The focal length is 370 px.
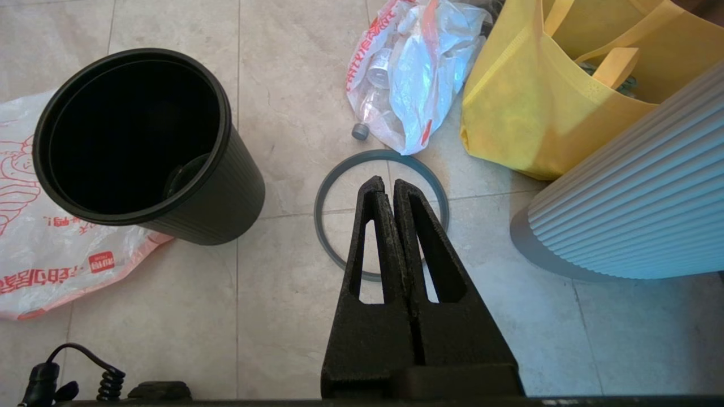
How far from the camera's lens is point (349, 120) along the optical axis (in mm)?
746

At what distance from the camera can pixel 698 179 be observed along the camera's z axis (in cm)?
31.0

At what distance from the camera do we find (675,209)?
1.145 ft

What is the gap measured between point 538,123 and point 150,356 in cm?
76.5

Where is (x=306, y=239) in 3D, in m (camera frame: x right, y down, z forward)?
(-0.112, 0.064, 0.680)

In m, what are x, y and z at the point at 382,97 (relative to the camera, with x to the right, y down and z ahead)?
(0.033, -0.215, 0.707)

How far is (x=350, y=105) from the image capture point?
75.4cm

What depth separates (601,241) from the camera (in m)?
0.474

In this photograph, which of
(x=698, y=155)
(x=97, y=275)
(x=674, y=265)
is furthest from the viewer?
(x=97, y=275)

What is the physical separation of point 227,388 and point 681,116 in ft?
2.331

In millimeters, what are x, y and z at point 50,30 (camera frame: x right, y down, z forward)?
(-724, -404, 799)

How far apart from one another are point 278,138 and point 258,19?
30.6 centimetres

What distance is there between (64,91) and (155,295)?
1.206ft

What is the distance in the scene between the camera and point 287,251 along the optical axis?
674 millimetres

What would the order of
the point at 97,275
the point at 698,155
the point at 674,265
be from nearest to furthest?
the point at 698,155 < the point at 674,265 < the point at 97,275

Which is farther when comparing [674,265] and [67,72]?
[67,72]

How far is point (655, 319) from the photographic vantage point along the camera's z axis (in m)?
0.653

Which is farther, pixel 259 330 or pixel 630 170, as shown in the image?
pixel 259 330

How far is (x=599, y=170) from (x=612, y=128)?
7.8 centimetres

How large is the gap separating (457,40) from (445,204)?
0.287m

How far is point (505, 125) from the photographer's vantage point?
61.4 cm

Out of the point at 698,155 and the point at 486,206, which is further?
the point at 486,206

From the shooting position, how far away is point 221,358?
2.032 feet
